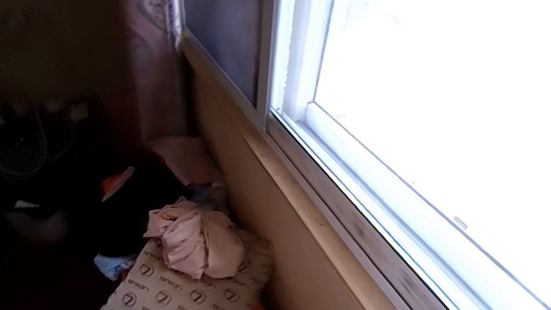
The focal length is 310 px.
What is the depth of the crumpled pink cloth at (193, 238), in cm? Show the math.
Edge pixels: (143, 237), (238, 237)
Physical size ≈ 31.2 cm
Apparent size = 238 - 143 = 95 px
Depth = focal length × physical size / apparent size = 310 × 31.2 / 95 = 101.8 cm
